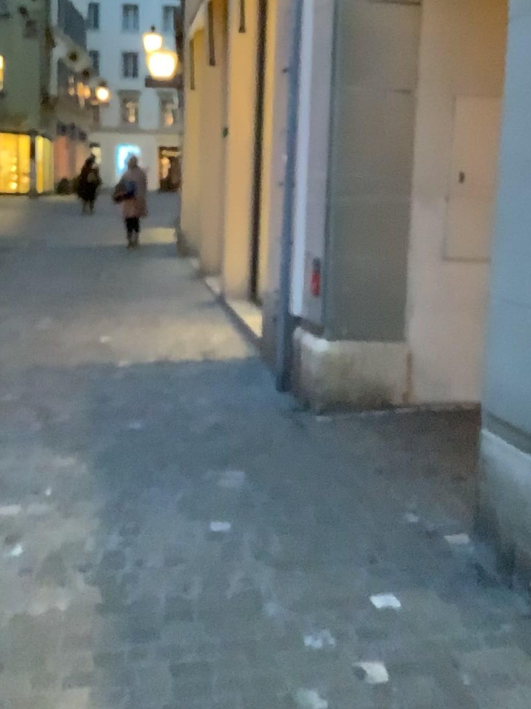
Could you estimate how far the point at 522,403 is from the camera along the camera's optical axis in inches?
122

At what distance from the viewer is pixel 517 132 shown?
302 cm

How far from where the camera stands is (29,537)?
352cm

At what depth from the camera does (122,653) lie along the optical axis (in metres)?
2.69

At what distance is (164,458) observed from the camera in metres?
4.45

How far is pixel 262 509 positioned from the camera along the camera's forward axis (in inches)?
151

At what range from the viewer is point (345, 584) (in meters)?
3.15

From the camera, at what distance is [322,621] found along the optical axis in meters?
2.89

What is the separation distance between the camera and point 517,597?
10.0 ft

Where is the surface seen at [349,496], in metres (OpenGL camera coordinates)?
(0.34, -0.56, -4.00)
